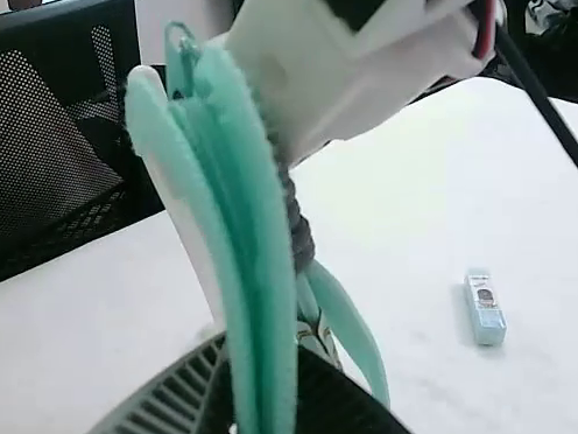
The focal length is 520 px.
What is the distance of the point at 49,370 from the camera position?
1.091 feet

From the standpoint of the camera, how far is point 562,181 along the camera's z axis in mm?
407

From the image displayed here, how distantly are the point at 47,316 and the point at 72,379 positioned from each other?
0.228 ft

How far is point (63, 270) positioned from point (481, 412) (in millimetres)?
318

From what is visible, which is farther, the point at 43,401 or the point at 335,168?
the point at 335,168

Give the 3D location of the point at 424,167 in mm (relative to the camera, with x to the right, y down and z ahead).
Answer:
(114, -42, 449)

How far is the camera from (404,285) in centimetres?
34.4

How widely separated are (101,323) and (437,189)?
271 millimetres

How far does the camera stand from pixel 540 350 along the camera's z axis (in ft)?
0.954

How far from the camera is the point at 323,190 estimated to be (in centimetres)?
44.2

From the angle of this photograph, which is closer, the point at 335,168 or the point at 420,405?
the point at 420,405

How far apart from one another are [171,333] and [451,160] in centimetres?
27.1

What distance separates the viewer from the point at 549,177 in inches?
16.27

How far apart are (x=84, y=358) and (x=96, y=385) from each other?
0.086ft

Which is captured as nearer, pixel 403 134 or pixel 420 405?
pixel 420 405

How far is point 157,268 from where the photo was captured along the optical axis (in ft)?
1.295

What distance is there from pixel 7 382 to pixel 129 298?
92 mm

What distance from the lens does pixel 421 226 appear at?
1.271 feet

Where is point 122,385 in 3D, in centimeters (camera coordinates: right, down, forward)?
(-10.0, 10.2, 31.3)

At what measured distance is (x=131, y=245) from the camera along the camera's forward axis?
0.424 m

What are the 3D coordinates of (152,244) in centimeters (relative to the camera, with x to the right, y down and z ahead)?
(-11.0, 2.2, 42.1)
